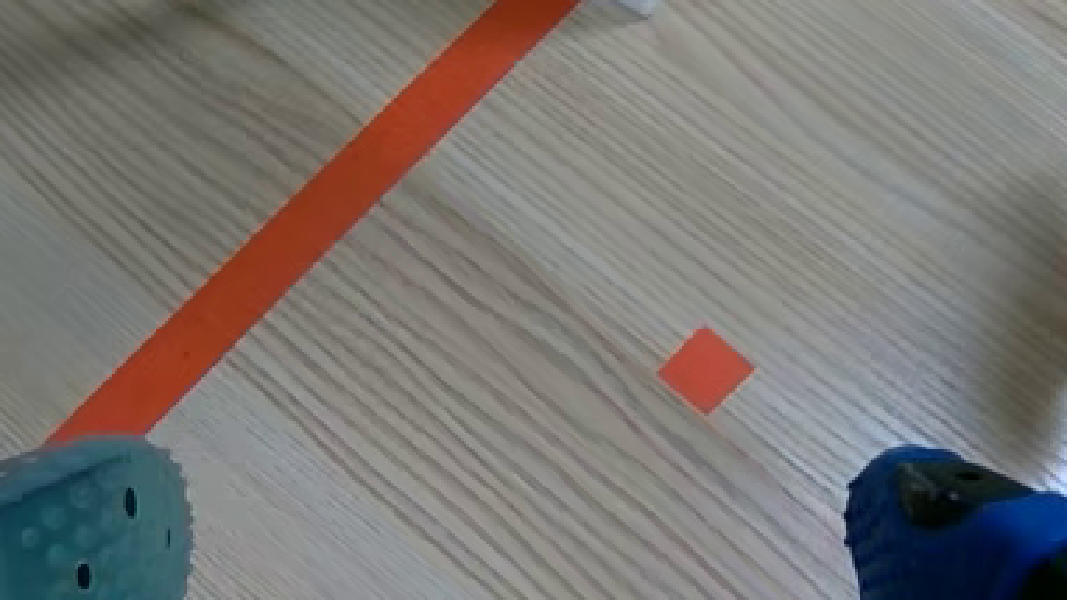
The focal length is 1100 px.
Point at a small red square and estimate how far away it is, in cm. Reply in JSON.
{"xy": [705, 366], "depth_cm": 31.5}
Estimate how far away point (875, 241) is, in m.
0.327
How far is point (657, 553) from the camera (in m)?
0.301
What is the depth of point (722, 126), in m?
0.336
